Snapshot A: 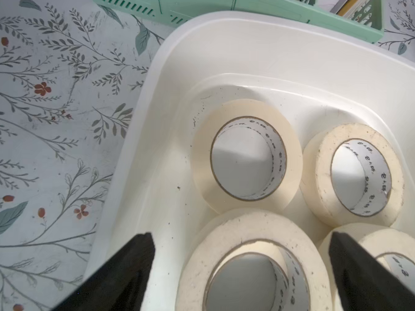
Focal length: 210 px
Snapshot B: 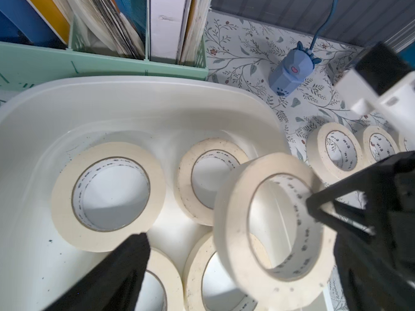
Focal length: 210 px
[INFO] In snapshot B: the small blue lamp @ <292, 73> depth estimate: 40 centimeters
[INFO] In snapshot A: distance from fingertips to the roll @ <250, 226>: 7 centimeters
